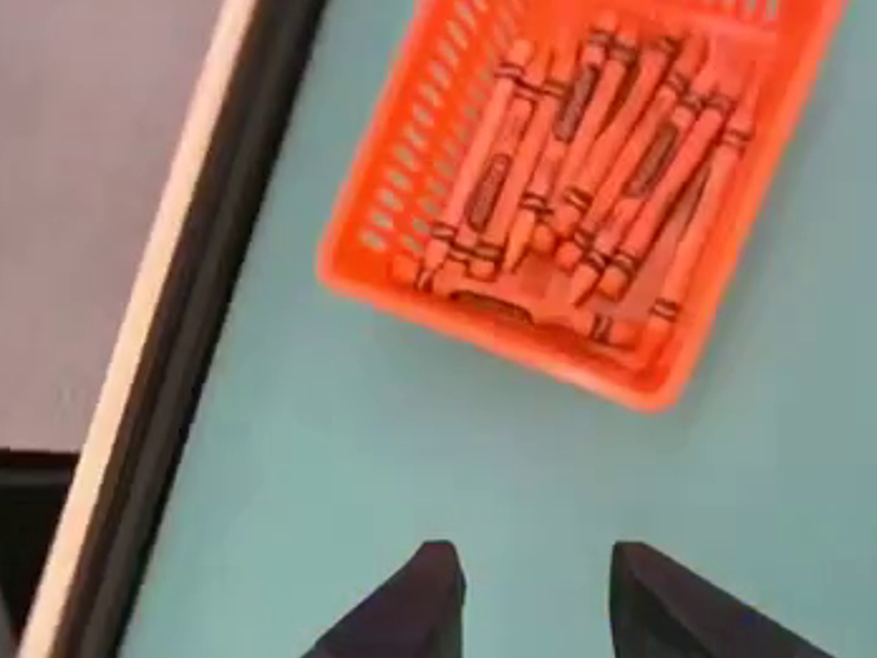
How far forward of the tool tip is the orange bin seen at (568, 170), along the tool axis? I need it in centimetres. The orange bin seen at (568, 170) is 20.8 cm ahead.
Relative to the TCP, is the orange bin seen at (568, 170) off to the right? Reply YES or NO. YES
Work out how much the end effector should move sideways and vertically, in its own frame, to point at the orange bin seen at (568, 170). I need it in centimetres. The alignment correction needed for the orange bin seen at (568, 170) in the end effector's frame is 2.7 cm right and 4.6 cm up.
